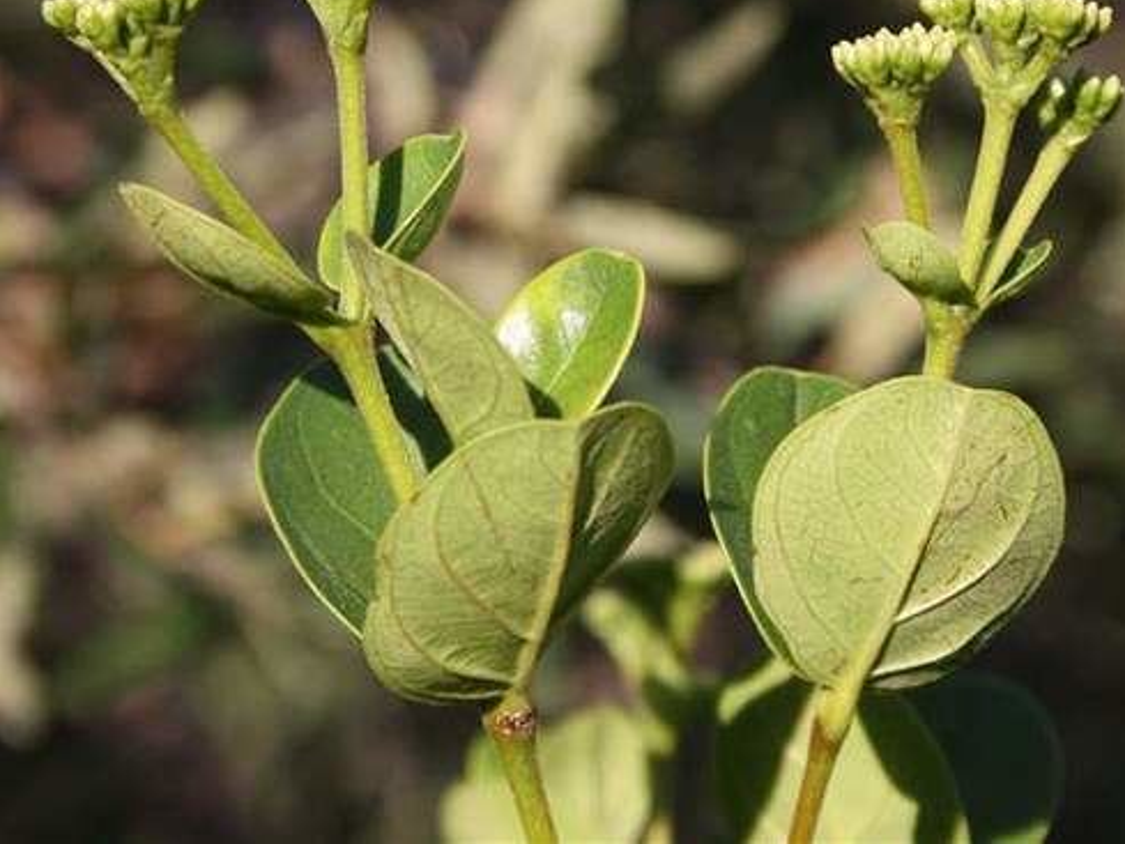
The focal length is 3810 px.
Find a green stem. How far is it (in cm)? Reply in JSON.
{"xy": [353, 157], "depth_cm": 49.1}
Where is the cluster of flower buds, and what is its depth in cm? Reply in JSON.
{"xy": [1015, 33], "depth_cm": 50.7}
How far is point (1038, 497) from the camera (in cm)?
49.8
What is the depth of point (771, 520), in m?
0.506
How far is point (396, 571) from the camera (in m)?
0.490
